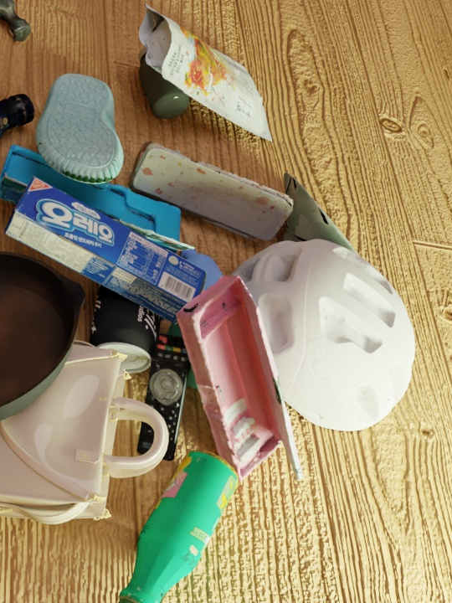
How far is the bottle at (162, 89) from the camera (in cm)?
114.7
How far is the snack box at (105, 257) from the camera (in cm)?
86.2
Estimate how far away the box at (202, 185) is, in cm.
107.3
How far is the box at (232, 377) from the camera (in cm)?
85.5
